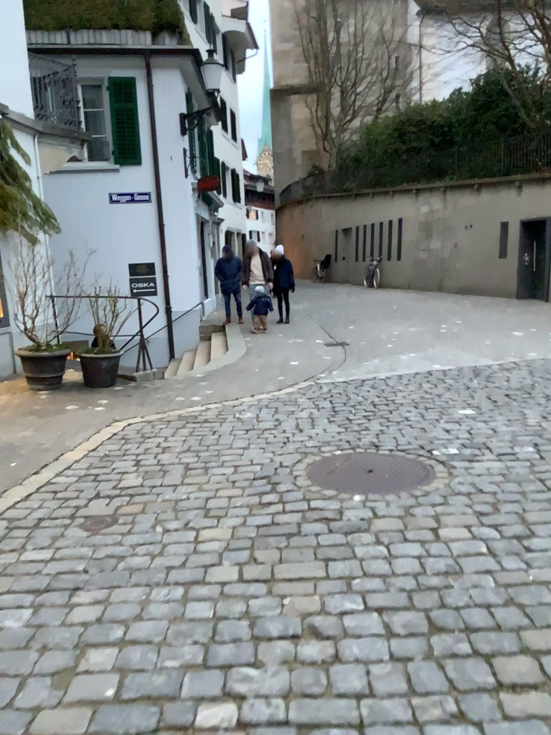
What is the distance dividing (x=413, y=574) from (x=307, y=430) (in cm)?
223

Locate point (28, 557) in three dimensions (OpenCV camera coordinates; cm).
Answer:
(-111, 89, 274)

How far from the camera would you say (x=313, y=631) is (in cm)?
209

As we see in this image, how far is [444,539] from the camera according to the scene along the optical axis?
106 inches

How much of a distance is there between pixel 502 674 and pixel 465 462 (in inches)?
76.3

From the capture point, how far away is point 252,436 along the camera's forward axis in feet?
14.9

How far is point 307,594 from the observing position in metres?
2.32

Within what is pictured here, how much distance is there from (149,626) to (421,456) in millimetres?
2210

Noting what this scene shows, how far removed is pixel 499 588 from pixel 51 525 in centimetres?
213

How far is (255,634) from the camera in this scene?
6.85ft

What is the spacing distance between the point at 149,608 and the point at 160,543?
21.8 inches

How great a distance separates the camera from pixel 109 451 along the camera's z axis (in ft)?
14.2

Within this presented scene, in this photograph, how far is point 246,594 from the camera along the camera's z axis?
7.69 ft

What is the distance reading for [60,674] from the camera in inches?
76.3

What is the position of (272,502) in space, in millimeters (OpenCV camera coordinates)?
(-9, 764, 3236)

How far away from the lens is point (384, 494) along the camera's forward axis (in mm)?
3258

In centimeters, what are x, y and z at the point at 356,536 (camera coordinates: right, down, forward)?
(37, 81, 278)
